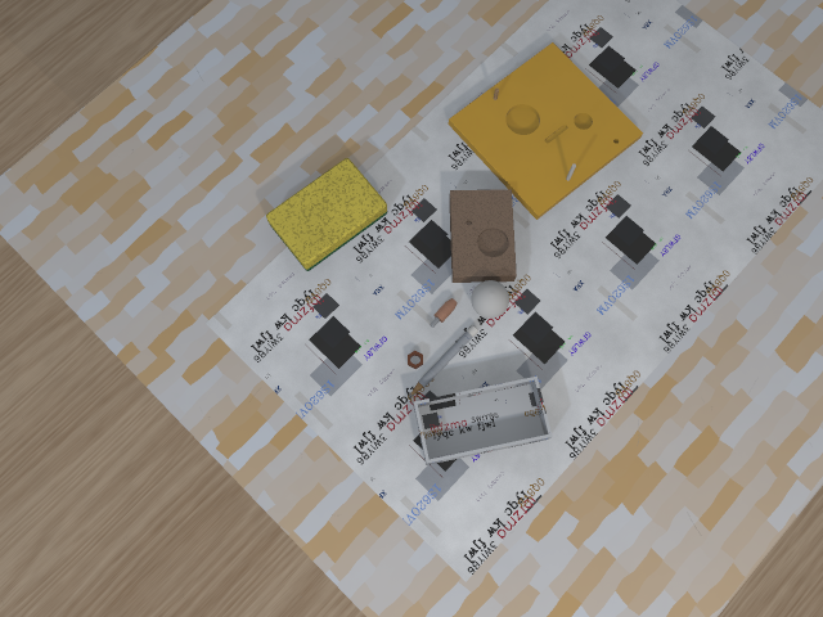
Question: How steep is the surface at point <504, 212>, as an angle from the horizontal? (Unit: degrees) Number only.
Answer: 0

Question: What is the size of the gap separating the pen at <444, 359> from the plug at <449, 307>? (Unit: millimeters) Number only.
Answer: 24

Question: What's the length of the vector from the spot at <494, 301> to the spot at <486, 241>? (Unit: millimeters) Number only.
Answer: 78

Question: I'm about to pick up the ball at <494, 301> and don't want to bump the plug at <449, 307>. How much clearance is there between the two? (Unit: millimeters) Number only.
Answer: 16

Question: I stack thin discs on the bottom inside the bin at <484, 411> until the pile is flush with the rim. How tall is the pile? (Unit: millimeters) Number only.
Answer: 23

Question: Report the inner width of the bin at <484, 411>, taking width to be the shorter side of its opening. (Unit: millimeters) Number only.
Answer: 56

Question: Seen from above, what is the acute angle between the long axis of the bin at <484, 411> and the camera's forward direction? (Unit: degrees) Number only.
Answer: 78

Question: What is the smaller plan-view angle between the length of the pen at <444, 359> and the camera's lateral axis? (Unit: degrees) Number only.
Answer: 46

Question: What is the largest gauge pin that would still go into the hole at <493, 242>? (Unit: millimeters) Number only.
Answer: 34

